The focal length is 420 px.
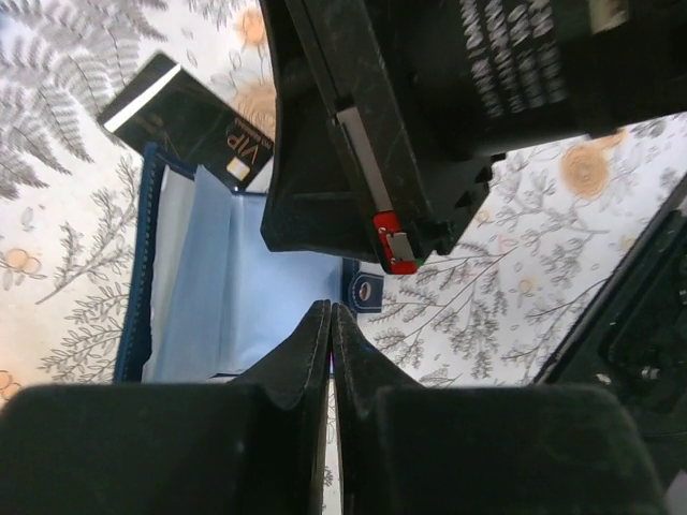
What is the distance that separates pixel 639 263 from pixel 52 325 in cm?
37.6

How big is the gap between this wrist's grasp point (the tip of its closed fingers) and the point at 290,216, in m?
0.046

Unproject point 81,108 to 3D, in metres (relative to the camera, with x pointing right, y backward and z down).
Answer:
(-0.137, -0.223, -0.082)

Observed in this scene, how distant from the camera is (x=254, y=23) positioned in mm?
247

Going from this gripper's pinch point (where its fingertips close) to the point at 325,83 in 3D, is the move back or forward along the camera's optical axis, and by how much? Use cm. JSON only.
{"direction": "back", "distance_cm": 3.8}

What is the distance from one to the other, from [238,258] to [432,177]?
14.5cm

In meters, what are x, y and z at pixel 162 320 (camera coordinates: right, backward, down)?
(-0.068, -0.164, 0.023)

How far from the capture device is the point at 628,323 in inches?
11.45

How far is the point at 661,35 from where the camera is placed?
0.073 metres

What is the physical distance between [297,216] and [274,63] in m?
0.061

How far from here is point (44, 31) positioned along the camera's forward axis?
221 mm

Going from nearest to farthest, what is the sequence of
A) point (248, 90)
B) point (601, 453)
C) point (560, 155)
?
point (601, 453), point (248, 90), point (560, 155)

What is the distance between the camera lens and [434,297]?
263 millimetres

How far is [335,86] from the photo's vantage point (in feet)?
0.364

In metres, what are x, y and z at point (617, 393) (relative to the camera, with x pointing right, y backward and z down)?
(0.196, -0.289, 0.092)

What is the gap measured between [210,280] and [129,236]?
2.20 inches

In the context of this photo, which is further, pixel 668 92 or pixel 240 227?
pixel 240 227

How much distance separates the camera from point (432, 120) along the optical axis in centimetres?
10.4

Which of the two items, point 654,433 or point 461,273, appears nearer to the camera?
point 461,273

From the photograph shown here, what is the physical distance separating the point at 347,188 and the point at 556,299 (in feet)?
0.693

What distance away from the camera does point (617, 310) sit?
0.963ft

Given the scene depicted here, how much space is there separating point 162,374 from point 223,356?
5.9 centimetres

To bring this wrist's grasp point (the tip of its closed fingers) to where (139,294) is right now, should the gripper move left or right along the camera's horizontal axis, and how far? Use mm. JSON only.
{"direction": "left", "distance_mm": 71}

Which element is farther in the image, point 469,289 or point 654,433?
point 654,433

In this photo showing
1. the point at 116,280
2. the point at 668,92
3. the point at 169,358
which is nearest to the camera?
the point at 668,92

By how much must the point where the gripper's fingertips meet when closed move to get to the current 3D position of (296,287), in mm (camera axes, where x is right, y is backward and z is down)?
(-20, -85, -4)

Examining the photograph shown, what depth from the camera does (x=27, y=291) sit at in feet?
0.696
